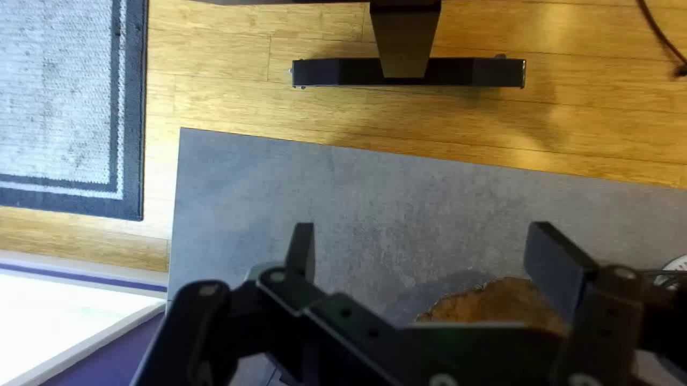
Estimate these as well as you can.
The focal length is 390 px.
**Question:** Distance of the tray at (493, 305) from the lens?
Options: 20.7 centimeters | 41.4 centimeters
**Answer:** 41.4 centimeters

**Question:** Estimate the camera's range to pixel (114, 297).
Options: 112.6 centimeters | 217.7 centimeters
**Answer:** 112.6 centimeters

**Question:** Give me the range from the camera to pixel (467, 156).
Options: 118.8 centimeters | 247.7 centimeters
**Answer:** 118.8 centimeters

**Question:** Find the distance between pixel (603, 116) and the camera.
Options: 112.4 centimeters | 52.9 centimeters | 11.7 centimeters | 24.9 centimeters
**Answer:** 112.4 centimeters

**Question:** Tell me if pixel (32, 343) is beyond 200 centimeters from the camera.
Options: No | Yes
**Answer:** No

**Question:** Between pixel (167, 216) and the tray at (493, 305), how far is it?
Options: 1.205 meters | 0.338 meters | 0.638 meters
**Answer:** 1.205 meters

